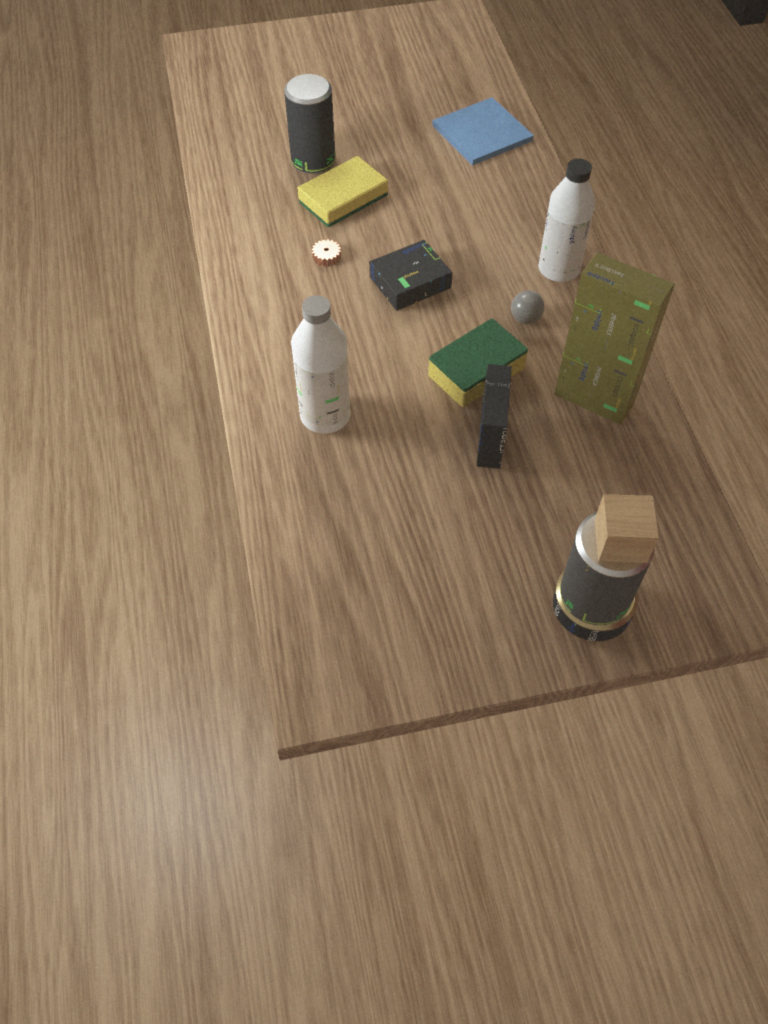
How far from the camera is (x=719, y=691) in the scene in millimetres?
1916

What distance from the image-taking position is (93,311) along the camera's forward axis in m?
2.476

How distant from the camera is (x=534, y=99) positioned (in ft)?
9.675

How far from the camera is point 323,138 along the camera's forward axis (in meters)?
1.374

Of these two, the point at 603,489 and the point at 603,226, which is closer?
the point at 603,489

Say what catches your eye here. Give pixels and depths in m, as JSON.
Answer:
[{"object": "can", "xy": [310, 123], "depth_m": 1.347}, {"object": "tile", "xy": [482, 131], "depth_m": 1.459}]

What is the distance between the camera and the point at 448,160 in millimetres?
1438

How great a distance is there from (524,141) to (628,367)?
538 millimetres

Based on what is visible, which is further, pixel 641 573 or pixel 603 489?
pixel 603 489

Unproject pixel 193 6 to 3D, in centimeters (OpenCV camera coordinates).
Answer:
(-63.5, -168.4, 322.6)

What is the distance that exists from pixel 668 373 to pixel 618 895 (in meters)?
1.237

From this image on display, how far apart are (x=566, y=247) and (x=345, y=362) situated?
368 mm

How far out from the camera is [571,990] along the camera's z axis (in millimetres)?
1629

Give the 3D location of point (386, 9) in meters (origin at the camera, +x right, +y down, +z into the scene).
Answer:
(0.004, -0.858, 1.654)

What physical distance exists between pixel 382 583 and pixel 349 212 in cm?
59.3

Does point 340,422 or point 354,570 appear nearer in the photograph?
point 354,570

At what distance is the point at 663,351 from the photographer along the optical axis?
239.8cm

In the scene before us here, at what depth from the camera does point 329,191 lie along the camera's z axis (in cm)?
136.0
